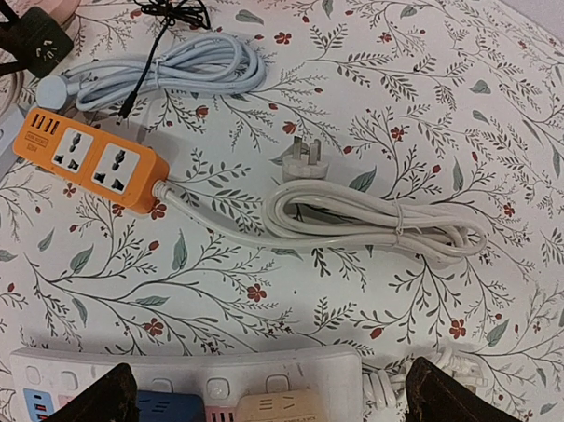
**Question:** If the blue cube @ (168, 412) slid into the beige cube @ (280, 418), which way would the beige cube @ (280, 418) get knocked from the camera's view, right or left?
**Answer:** right

**Question:** From the camera's viewpoint, on which side of the beige cube @ (280, 418) is the blue cube @ (168, 412) not located: right or left?
**Answer:** right

